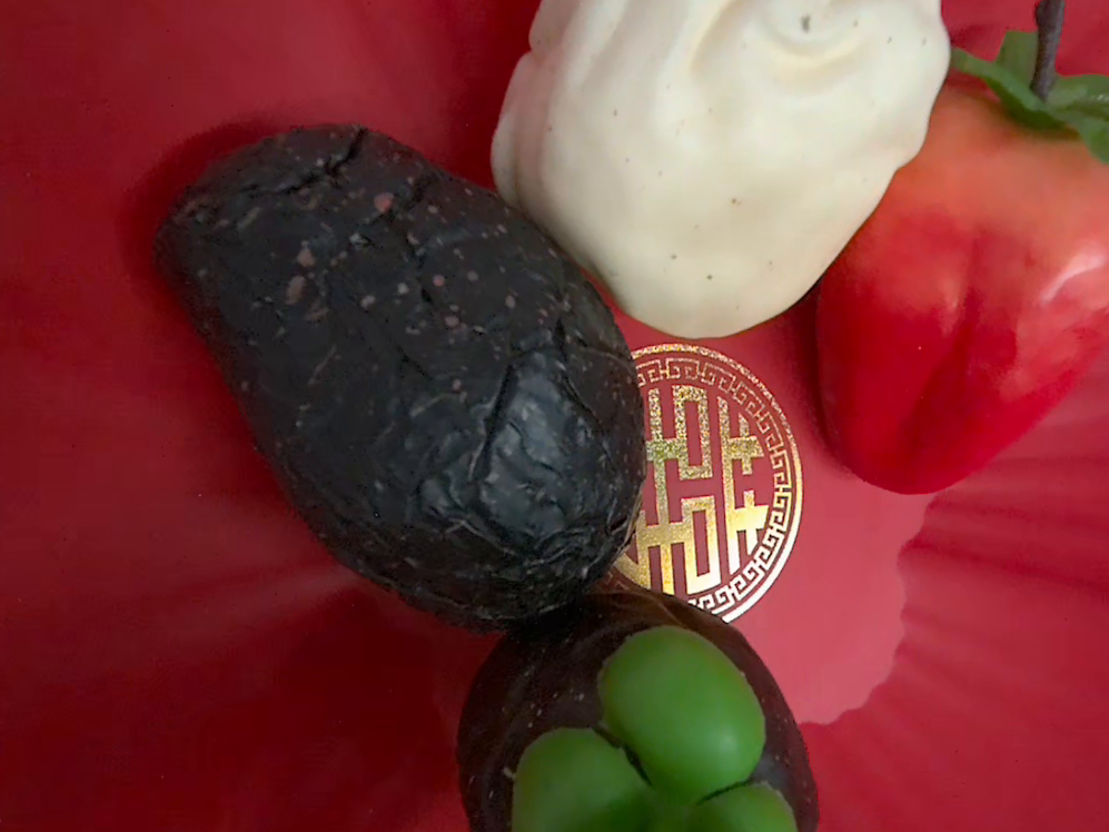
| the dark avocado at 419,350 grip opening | 50 mm. |
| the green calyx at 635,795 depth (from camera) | 97 mm. |
